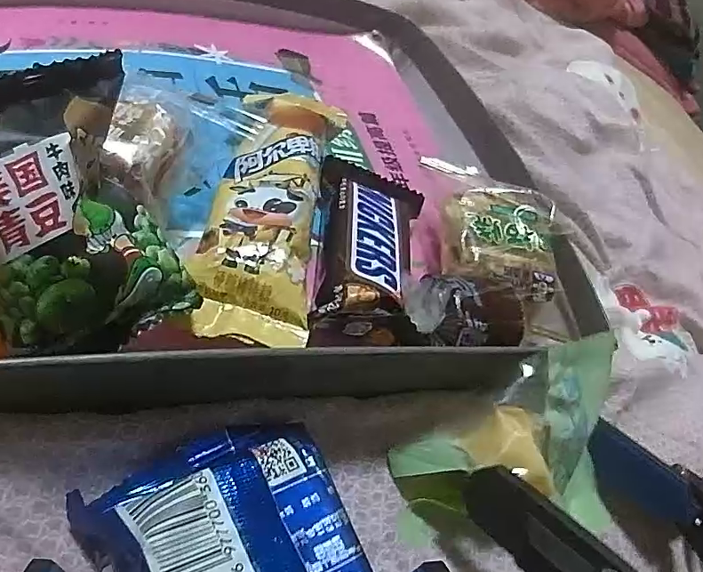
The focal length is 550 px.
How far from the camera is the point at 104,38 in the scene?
0.219 meters

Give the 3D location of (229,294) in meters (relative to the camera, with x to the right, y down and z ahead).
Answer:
(-0.031, 0.002, 0.141)

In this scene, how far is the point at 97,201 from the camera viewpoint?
115mm

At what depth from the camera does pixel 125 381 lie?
10.7 centimetres

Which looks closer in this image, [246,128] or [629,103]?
[246,128]

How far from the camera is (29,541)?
0.094 meters

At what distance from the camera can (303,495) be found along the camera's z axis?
11.5cm

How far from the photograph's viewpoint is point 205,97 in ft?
0.707

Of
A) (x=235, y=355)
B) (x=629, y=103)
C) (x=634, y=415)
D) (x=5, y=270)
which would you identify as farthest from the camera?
(x=629, y=103)

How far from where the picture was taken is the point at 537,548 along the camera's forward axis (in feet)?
0.391

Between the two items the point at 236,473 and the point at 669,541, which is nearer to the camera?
the point at 236,473

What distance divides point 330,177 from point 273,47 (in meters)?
0.123

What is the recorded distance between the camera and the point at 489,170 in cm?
25.7

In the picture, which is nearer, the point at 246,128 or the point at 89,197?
the point at 89,197

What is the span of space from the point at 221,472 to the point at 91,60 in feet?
0.321

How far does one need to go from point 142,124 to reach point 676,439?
25.2 centimetres

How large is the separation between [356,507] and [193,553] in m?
0.058

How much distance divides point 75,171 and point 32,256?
2.0 centimetres

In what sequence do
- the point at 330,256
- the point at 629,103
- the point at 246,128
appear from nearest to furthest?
1. the point at 330,256
2. the point at 246,128
3. the point at 629,103

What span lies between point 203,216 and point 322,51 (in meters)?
0.156

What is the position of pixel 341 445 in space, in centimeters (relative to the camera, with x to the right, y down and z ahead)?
(-0.2, 4.4, 14.9)

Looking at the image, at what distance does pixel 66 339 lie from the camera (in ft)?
0.335

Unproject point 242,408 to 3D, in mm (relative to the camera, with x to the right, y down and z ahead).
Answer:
(-27, 30, 132)
